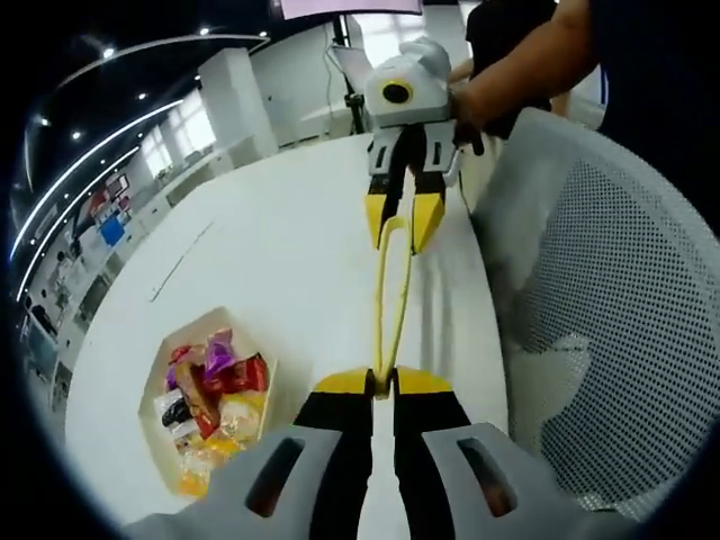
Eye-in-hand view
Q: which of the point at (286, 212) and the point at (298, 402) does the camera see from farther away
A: The point at (286, 212).
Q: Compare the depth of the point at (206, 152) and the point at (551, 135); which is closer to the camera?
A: The point at (551, 135).
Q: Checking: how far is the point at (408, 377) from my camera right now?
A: Approximately 9.6 cm.
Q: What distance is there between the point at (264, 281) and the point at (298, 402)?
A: Approximately 17.4 cm.
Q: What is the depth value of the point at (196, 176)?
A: Approximately 227.9 cm.
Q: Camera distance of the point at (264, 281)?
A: Approximately 29.2 cm.
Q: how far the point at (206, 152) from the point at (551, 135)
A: Approximately 522.4 cm.
